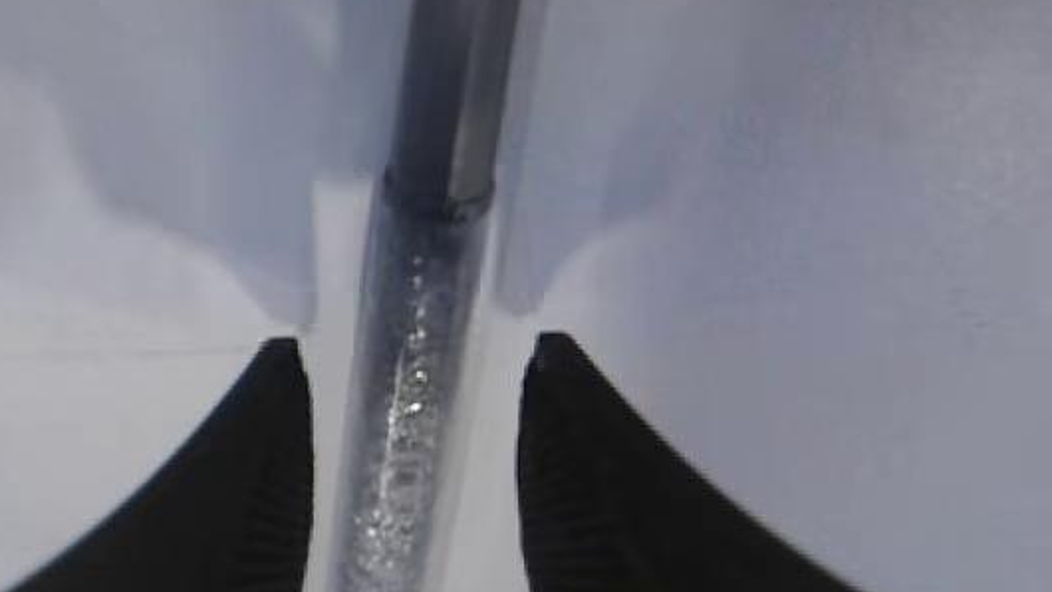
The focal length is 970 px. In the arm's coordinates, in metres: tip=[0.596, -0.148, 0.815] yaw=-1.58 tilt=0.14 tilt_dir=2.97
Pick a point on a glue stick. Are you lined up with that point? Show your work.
Glue stick: pixel (413, 457)
Spot straight below the gripper: (411, 326)
Error right in the picture ~ 0.000 m
Error up in the picture ~ -0.023 m
Picture right, in the arm's axes = (cos(yaw), sin(yaw)) = (cos(-1.58), sin(-1.58)) = (-0.009, -1.000)
Picture up, in the arm's axes = (-sin(yaw), cos(yaw)) = (1.000, -0.009)
Move = error right * picture right + error up * picture up = 0.000 * (-0.009, -1.000) + (-0.023) * (1.000, -0.009) = (-0.023, 0.000) m
Target = tip + move = (0.596, -0.148) + (-0.023, 0.000) = (0.573, -0.148) m
Distance to move = sqrt((-0.023)**2 + 0.000**2) = 0.023 m
Lined up (within 0.02 m)? 0.023 >= 0.02, so no
